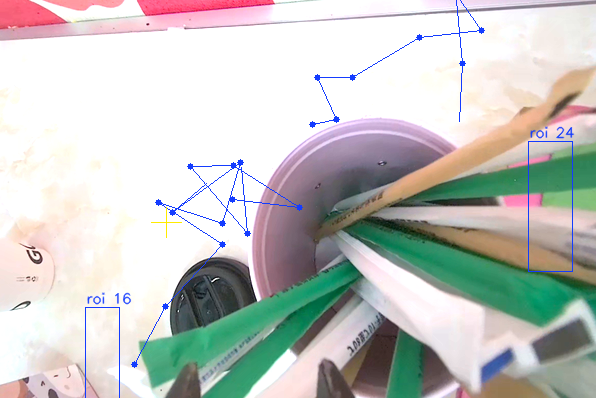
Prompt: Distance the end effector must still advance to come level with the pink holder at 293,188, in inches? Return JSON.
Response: {"value_in": 3.8}

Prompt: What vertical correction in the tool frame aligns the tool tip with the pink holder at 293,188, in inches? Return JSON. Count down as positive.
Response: {"down_in": -0.3}

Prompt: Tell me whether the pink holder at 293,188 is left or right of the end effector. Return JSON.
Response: {"value": "right"}

